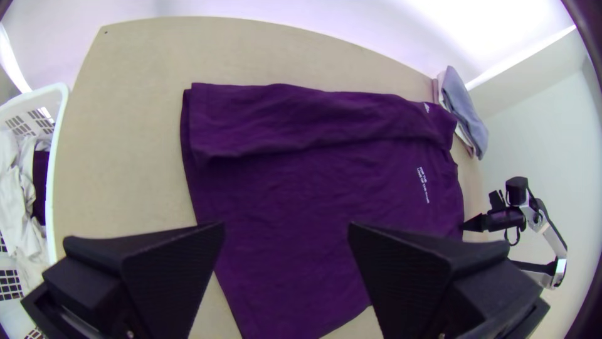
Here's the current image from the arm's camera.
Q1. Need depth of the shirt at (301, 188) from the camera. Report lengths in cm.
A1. 30.4 centimetres

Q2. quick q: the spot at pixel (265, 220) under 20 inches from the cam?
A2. yes

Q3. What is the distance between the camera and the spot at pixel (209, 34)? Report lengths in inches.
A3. 12.4 inches

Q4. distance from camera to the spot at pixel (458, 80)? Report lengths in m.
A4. 0.492 metres

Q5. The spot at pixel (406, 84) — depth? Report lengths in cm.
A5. 50.0 centimetres

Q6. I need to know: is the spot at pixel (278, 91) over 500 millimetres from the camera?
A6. no

